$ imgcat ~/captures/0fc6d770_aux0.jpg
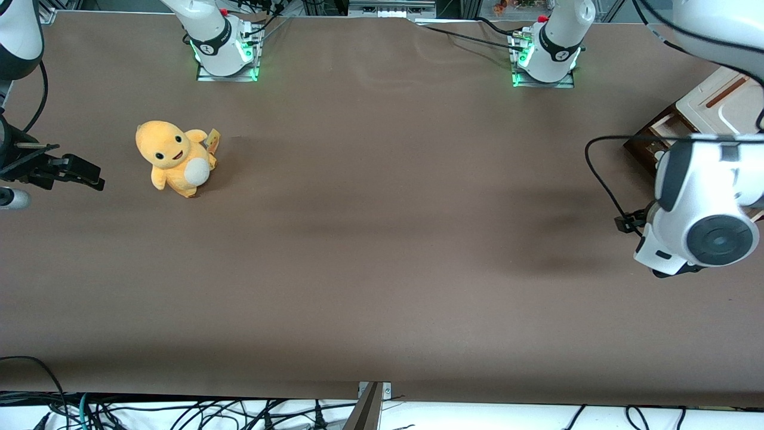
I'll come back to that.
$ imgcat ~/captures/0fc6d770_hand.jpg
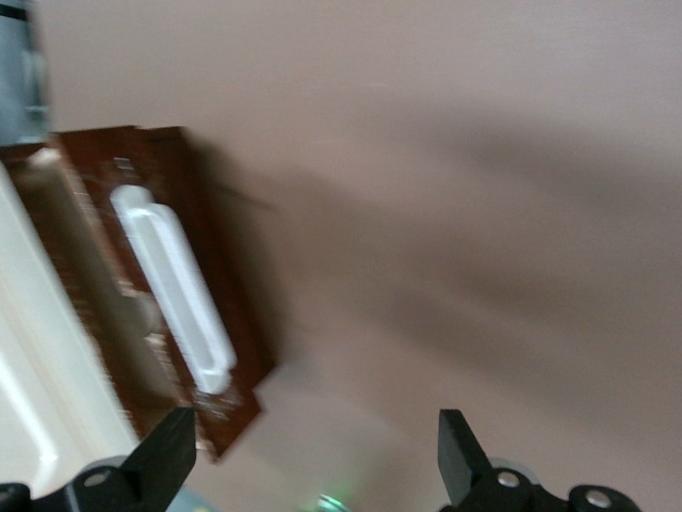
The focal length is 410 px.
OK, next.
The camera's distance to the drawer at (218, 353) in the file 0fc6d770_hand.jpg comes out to 17.4 inches.
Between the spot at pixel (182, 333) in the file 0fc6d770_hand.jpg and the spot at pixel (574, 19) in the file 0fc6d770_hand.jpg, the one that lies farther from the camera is the spot at pixel (182, 333) in the file 0fc6d770_hand.jpg.
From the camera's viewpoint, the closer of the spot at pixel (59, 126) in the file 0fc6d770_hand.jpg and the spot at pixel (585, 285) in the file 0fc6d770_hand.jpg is the spot at pixel (585, 285) in the file 0fc6d770_hand.jpg.
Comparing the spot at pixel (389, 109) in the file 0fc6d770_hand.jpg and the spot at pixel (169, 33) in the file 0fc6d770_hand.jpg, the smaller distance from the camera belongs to the spot at pixel (389, 109) in the file 0fc6d770_hand.jpg.
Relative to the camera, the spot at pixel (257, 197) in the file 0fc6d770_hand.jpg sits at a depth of 19.8 inches.
